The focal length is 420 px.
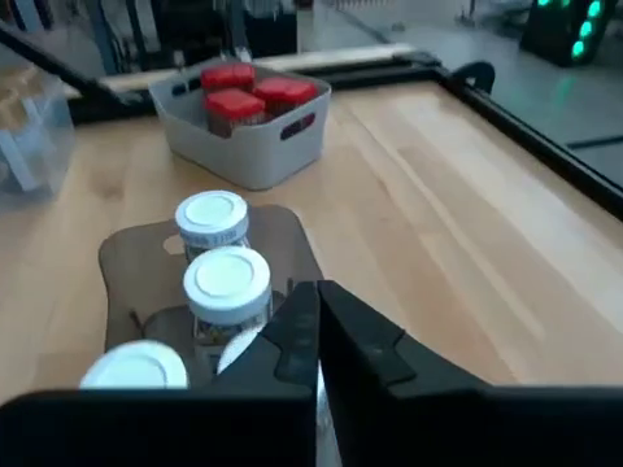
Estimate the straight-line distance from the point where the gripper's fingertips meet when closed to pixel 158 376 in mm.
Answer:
97

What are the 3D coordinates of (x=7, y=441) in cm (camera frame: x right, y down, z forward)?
(-2.7, 1.8, 3.5)

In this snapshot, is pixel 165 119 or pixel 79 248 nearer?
pixel 79 248

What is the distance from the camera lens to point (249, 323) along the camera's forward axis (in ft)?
0.692

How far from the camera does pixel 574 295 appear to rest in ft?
1.191

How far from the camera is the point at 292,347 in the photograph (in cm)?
7.0

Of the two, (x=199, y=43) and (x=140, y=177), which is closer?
(x=140, y=177)

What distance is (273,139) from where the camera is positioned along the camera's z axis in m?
0.428

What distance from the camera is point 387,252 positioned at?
395 mm

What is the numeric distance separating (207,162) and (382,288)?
0.252 meters

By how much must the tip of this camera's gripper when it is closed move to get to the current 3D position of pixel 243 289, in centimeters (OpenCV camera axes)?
(-3.4, 0.9, 9.8)

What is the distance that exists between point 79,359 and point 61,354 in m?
0.017

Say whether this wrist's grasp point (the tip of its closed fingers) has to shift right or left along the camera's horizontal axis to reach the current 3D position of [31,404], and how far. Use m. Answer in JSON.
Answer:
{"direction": "left", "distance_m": 0.023}

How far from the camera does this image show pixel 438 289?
0.363 metres

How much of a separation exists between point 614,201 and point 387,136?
25.0 cm

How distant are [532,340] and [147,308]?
0.969 ft

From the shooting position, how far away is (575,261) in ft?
1.291

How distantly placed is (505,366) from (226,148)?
32.1 cm

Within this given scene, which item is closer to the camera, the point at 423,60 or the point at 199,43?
the point at 199,43

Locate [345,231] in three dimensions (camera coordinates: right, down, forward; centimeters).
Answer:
(3.2, -0.2, 41.6)

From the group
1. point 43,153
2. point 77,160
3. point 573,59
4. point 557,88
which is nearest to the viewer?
point 43,153

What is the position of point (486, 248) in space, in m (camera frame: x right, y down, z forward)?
(0.158, 0.014, 0.403)

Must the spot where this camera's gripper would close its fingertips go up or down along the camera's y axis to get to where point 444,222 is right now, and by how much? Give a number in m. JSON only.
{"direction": "up", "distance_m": 0.029}

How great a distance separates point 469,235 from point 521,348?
12.4 centimetres

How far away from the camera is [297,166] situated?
48.9 cm

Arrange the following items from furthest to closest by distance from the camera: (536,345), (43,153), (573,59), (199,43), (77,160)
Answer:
(573,59)
(199,43)
(77,160)
(43,153)
(536,345)

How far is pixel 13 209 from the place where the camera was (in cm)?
43.1
